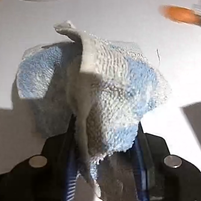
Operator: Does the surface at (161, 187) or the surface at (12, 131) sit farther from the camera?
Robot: the surface at (12, 131)
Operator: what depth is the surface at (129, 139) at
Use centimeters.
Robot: approx. 10 cm
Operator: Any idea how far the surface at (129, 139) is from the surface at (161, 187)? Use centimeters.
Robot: approx. 3 cm
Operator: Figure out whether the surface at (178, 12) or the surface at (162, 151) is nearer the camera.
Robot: the surface at (162, 151)
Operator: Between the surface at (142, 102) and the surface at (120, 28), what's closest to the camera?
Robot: the surface at (142, 102)
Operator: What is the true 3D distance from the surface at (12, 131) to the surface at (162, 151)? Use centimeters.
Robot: approx. 18 cm
